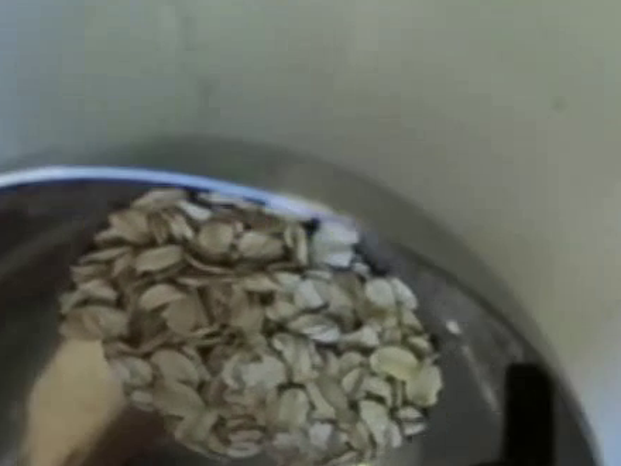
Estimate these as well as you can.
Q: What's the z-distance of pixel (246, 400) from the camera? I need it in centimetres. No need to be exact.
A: 21 cm
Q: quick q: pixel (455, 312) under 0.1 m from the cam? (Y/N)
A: N
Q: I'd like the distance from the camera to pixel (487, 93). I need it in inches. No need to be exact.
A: 7 in
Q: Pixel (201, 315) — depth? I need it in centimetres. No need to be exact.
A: 20 cm
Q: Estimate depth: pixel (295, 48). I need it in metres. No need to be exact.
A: 0.18 m
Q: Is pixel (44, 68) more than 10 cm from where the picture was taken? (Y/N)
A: Y
